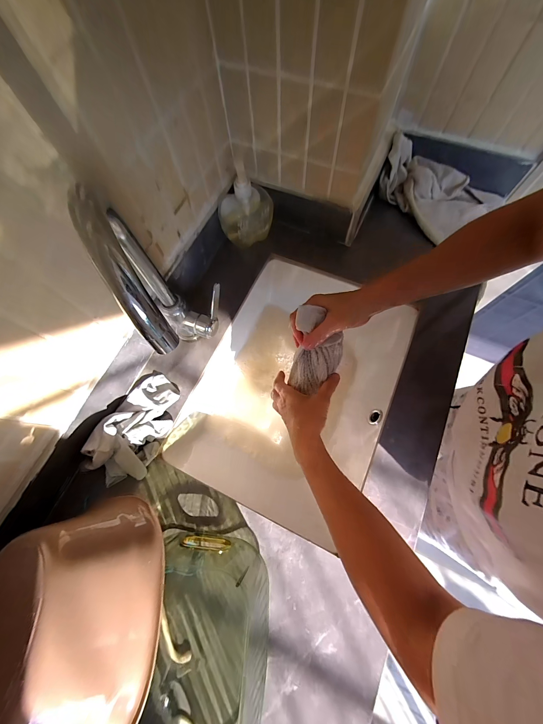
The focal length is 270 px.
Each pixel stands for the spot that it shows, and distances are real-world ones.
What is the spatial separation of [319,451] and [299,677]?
0.977 feet

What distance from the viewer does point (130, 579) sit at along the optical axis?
0.284m

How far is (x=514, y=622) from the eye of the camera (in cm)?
18.6

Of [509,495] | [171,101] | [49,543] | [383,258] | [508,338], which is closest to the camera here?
[509,495]

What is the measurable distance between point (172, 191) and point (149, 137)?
0.075 m

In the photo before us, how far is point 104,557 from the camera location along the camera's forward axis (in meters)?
0.283

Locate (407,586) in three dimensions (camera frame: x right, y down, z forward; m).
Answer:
(0.123, 0.204, 0.242)

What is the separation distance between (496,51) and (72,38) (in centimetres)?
59.1

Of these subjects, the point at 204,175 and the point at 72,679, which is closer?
the point at 72,679

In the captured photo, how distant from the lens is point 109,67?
0.880 ft

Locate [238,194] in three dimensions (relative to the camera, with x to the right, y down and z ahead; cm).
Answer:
(-5.9, -30.1, 47.7)

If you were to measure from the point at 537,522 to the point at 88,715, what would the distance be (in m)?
0.409

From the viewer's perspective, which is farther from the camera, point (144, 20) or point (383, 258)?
point (383, 258)

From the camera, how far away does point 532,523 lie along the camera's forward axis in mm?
193

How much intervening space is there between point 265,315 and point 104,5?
460 millimetres

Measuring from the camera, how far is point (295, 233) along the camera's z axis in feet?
1.920

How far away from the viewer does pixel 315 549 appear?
1.269 ft

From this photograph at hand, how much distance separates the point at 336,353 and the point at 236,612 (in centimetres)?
38.6

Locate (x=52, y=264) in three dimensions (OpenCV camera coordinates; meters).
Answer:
(-0.239, -0.106, 0.289)

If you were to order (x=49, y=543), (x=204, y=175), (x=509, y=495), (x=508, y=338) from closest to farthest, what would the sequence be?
(x=509, y=495), (x=49, y=543), (x=204, y=175), (x=508, y=338)

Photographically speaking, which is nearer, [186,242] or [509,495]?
[509,495]

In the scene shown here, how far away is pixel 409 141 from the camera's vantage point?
0.552 m

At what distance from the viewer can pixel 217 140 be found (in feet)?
1.491
